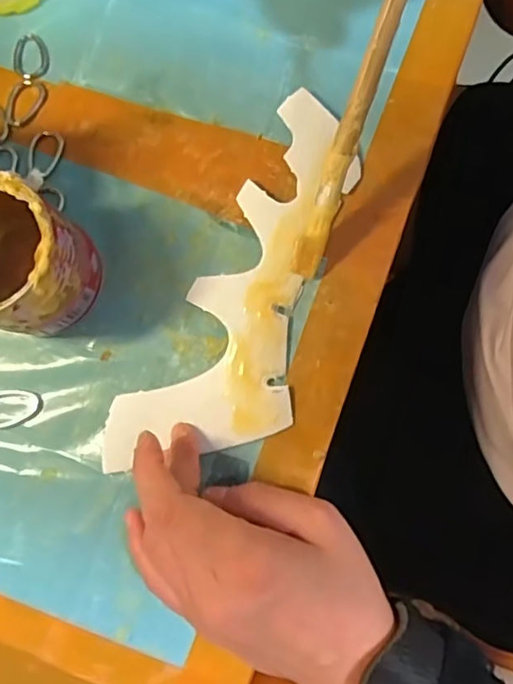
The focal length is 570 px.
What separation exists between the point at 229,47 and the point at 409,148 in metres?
0.121

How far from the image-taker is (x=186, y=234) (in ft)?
1.027

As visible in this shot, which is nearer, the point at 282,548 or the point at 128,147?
the point at 282,548

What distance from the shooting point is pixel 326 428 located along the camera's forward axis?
0.977 feet

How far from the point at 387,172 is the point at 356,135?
0.060 meters

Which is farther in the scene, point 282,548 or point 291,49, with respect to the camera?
point 291,49

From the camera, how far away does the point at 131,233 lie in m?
0.313

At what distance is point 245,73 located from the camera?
12.63 inches

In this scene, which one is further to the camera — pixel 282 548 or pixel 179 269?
pixel 179 269

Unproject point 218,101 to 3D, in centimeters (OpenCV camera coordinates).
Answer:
(-2.2, -13.9, 31.8)

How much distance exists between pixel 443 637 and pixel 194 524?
0.129 m

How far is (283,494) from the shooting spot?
0.891 ft

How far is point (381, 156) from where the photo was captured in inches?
12.29

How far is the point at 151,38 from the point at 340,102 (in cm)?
11.8

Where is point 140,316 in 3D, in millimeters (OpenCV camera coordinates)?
(-62, -14, 304)

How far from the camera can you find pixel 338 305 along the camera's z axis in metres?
0.304

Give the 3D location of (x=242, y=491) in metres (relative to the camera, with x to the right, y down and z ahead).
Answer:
(-0.007, 0.071, 0.277)

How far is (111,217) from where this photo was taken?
0.315m

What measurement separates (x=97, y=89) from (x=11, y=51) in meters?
0.058

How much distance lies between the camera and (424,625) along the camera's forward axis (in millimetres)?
268

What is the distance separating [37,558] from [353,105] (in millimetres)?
267

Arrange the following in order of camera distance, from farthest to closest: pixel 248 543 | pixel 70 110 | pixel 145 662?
pixel 70 110 → pixel 145 662 → pixel 248 543

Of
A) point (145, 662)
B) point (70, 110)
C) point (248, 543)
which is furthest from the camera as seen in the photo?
point (70, 110)
